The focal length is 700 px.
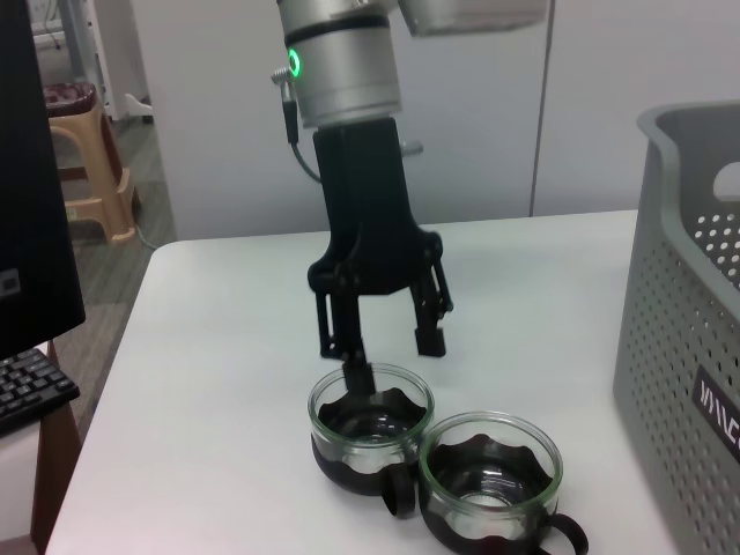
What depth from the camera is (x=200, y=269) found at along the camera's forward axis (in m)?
0.654

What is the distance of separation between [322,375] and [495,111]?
0.343 m

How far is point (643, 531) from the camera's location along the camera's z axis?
38.2 centimetres

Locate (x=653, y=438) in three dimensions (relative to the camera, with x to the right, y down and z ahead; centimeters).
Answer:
(15.3, 8.7, 39.0)

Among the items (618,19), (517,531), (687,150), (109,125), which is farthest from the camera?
(109,125)

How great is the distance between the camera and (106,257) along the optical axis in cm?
222.8

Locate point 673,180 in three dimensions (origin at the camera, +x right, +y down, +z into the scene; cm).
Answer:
(14.9, -5.0, 35.4)

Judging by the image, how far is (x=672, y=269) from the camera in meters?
0.360

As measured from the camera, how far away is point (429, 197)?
74.4 centimetres

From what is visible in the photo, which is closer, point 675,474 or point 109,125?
point 675,474

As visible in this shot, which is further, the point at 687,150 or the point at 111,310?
the point at 111,310

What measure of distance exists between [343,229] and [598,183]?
0.447 meters

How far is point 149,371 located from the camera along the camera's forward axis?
20.56 inches

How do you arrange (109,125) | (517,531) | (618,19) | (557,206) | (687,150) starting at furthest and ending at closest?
1. (109,125)
2. (557,206)
3. (618,19)
4. (687,150)
5. (517,531)

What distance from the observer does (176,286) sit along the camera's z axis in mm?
630

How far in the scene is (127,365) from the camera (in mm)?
529

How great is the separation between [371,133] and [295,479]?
0.210 metres

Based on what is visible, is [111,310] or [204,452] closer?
[204,452]

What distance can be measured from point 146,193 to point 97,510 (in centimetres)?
242.0

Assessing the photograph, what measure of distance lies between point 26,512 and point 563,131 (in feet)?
2.106

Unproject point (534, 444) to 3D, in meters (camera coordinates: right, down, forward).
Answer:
(0.087, 0.090, 0.388)

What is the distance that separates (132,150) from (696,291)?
3.081m

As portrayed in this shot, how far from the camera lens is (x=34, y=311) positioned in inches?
28.90
